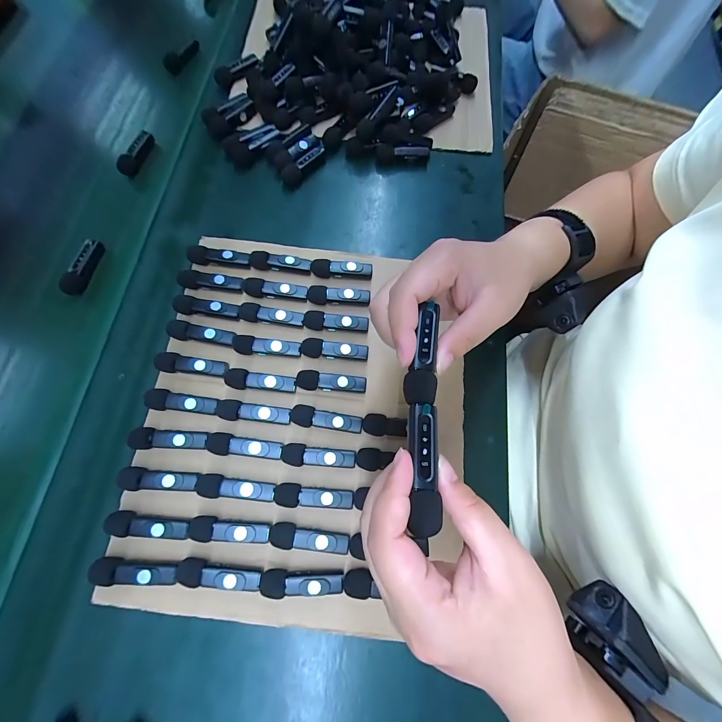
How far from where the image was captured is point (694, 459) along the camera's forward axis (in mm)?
161

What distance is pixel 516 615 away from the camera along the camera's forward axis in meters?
0.135

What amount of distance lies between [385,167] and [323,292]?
19.8cm

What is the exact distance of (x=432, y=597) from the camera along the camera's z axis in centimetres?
13.4

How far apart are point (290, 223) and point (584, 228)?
289 millimetres

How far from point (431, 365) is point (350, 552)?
177 millimetres

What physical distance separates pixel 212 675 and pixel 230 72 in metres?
0.650

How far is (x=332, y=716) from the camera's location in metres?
0.243

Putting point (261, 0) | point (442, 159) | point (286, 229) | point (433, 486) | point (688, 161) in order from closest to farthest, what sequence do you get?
point (433, 486)
point (688, 161)
point (286, 229)
point (442, 159)
point (261, 0)

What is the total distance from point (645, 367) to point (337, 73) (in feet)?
1.497

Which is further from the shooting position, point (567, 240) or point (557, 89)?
point (557, 89)

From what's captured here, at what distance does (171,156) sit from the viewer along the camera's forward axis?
0.407 m

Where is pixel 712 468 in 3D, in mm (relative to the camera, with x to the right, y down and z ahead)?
(170, 52, 155)

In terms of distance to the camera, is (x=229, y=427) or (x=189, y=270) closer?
(x=229, y=427)

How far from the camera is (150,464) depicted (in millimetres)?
279

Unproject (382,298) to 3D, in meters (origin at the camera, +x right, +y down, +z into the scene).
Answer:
(0.014, -0.040, 0.207)

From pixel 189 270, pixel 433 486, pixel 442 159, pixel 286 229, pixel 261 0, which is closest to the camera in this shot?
pixel 433 486

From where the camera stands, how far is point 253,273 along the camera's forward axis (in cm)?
34.8

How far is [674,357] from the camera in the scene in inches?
7.10

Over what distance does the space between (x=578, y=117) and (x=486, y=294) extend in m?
0.601

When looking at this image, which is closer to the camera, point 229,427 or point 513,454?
point 229,427

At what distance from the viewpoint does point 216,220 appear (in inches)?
14.37

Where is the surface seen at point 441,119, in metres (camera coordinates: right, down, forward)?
(0.104, -0.314, 0.418)
